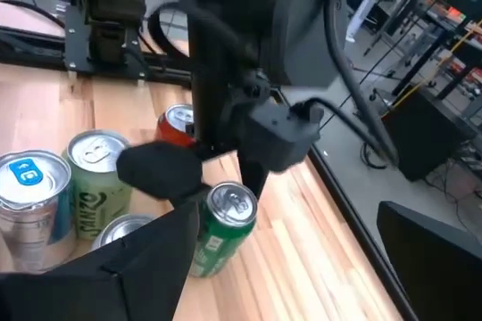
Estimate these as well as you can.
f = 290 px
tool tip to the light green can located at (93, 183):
22.1 centimeters
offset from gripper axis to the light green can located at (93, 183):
left 16.4 centimeters; down 5.2 centimeters
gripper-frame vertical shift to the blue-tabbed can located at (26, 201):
down 4.4 centimeters
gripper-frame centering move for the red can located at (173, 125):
left 11.6 centimeters; down 2.1 centimeters
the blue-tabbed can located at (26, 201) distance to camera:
20.7 centimeters
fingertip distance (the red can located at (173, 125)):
26.0 centimeters
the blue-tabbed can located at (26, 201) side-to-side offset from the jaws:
left 18.3 centimeters
